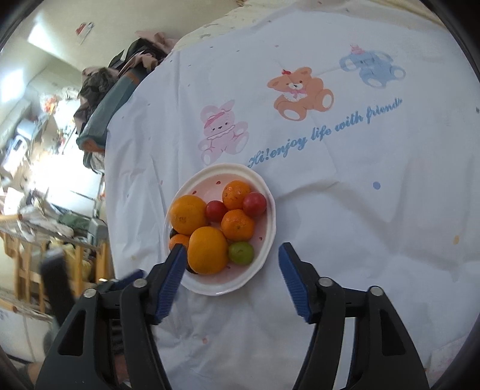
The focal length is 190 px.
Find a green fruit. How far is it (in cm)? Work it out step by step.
Position in the image: (240, 252)
Edge pixels: (228, 253), (253, 253)
Size in the image = 253 - 228 = 25 px
Actual size ≈ 3.1 cm
Distance from the camera = focal length · actual size / size in the image = 190 · 3.1 / 25 = 23.6 cm
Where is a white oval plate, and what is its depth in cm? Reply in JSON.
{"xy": [207, 184], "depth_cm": 31.3}
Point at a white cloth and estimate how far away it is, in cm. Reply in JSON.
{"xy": [144, 156], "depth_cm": 44.9}
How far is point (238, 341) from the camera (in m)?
0.192
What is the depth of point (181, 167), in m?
0.365
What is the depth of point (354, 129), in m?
0.199
